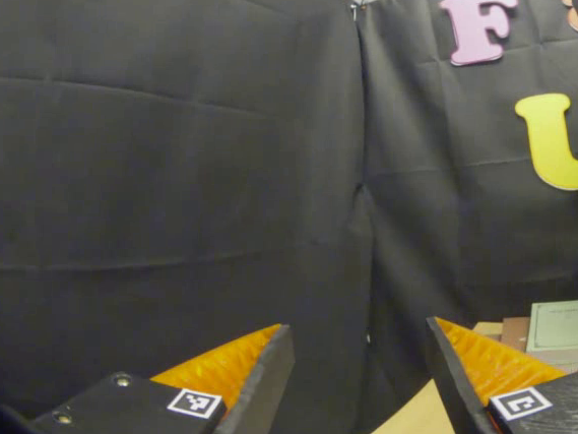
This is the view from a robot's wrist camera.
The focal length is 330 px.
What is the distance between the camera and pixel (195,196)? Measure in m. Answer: 0.716m, roughly.
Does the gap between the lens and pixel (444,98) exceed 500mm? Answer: yes
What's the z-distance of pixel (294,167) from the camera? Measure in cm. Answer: About 90.6cm from the camera.
